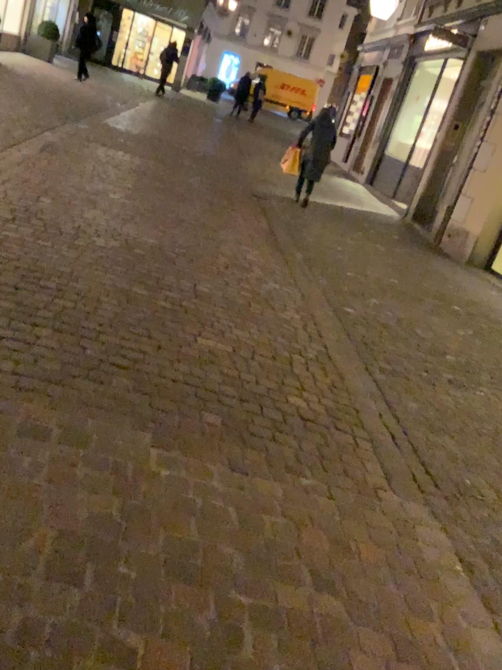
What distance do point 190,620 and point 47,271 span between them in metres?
2.62

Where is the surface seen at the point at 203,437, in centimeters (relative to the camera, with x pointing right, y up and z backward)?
(-19, -41, -280)

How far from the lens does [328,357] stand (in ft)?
14.2

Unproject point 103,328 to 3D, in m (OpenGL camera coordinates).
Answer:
(-0.73, 0.03, -3.50)

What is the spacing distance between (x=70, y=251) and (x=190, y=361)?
1435mm

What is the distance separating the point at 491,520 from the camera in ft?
9.76

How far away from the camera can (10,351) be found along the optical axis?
2.93 meters

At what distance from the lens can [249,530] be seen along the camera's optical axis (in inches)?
90.6

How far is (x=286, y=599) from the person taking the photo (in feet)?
6.67

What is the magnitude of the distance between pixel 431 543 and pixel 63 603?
147 cm

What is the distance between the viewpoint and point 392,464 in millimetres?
3213

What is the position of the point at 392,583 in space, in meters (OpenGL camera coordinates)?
(0.46, -0.82, -2.30)

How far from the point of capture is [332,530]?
97.7 inches

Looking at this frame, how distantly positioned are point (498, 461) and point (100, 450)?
216 cm

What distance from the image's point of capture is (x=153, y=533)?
2107 mm

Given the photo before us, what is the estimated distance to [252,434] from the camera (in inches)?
118
